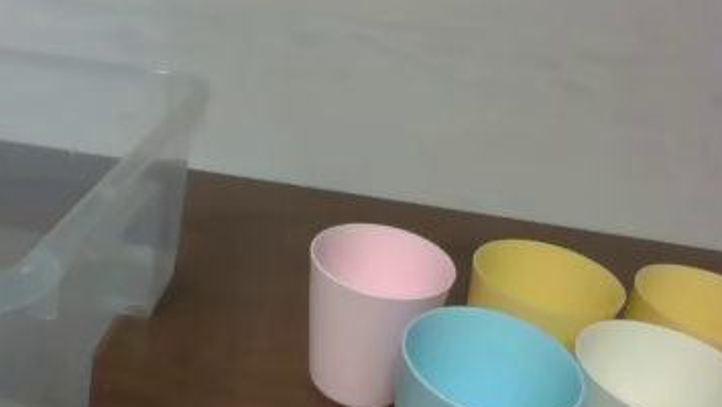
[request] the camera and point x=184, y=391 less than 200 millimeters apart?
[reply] no
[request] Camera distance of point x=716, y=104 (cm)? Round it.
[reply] 57
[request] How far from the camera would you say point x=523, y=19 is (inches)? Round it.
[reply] 21
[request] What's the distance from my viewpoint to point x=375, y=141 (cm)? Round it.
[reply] 59
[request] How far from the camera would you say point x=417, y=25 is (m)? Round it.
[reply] 0.54
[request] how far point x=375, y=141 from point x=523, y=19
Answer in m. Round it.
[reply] 0.15
